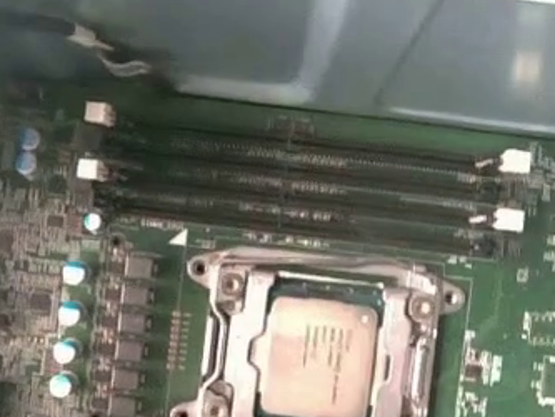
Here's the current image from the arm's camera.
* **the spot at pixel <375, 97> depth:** 0.24 meters
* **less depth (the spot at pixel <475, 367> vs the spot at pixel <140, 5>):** the spot at pixel <140, 5>
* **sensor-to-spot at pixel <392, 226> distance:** 0.25 meters
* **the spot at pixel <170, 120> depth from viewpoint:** 0.25 meters
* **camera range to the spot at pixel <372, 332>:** 0.24 meters
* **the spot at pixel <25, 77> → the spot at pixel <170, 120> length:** 0.06 meters
